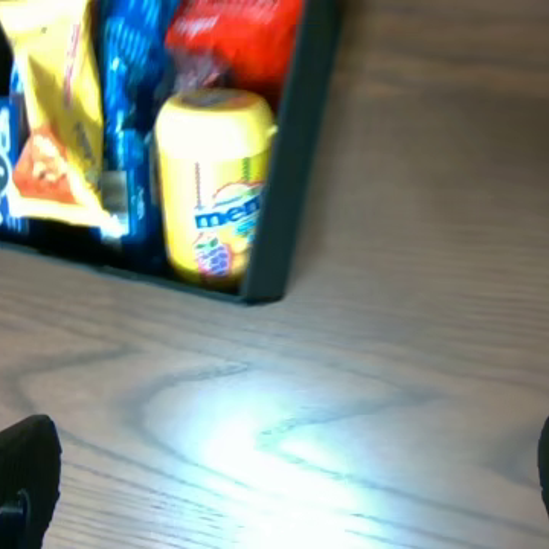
if the hand moves 300 millimeters straight ahead, does it still fall short of the box at x=63, y=243
(Y/N)
N.

How should I move, left or right, to get my gripper in line with the box at x=63, y=243? Reply in plain English.
Hmm, left.

